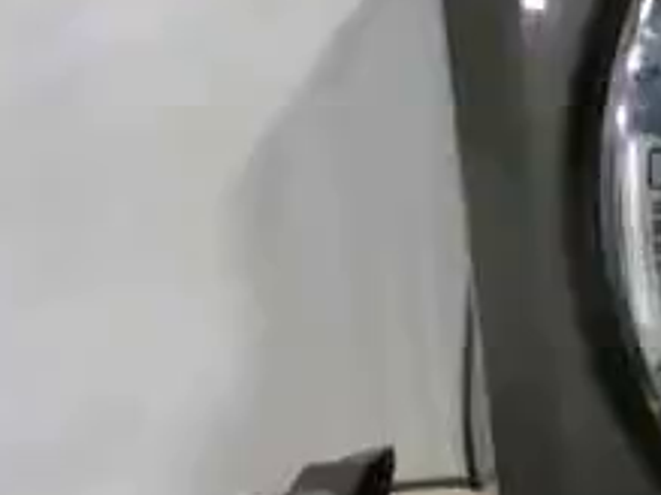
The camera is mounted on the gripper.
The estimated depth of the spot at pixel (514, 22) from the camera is 22.2 inches.
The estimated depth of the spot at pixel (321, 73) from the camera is 44.3 inches.
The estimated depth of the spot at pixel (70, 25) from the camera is 45.8 inches.
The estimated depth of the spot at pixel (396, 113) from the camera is 43.8 inches.
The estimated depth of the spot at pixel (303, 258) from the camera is 43.9 inches.
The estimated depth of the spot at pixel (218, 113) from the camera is 44.7 inches.
